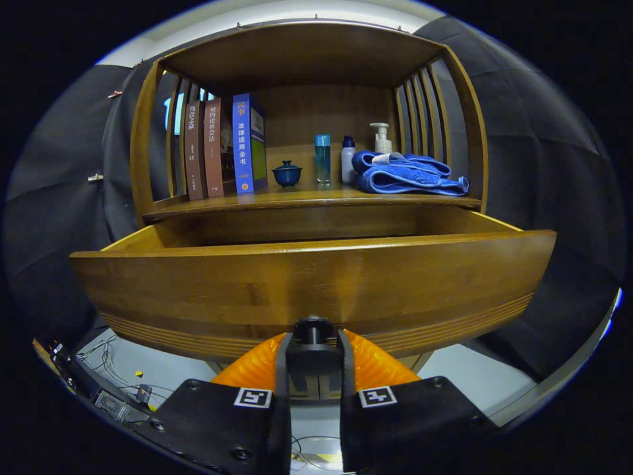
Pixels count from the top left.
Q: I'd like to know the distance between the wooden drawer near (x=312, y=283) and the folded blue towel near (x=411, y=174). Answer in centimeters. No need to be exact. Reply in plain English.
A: Straight-line distance, the wooden drawer near (x=312, y=283) to the folded blue towel near (x=411, y=174): 25 cm.
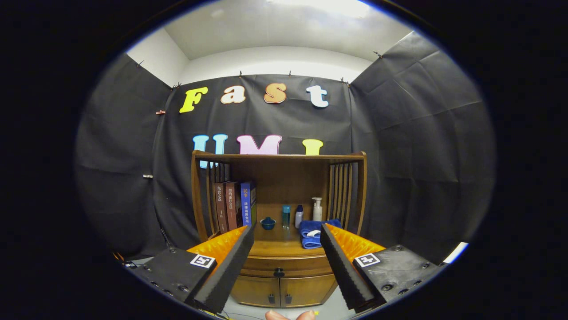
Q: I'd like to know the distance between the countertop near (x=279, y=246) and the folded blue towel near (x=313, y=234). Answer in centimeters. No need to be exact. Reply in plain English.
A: Straight-line distance, the countertop near (x=279, y=246) to the folded blue towel near (x=313, y=234): 14 cm.
